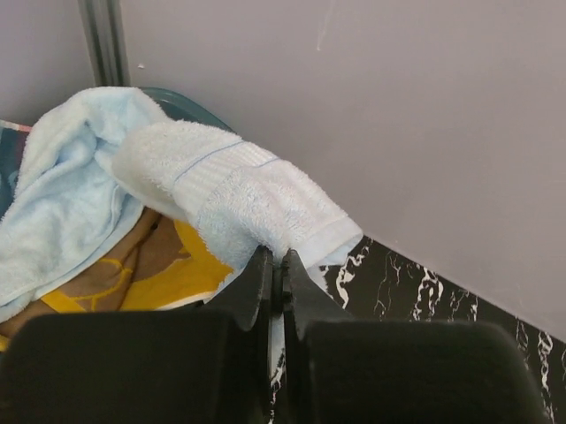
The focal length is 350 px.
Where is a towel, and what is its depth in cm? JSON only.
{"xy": [69, 214], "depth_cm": 36.6}
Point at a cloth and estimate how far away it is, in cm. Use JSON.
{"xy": [244, 198], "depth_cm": 14.3}
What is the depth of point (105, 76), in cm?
44.6
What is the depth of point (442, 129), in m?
0.345
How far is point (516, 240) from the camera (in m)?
0.426
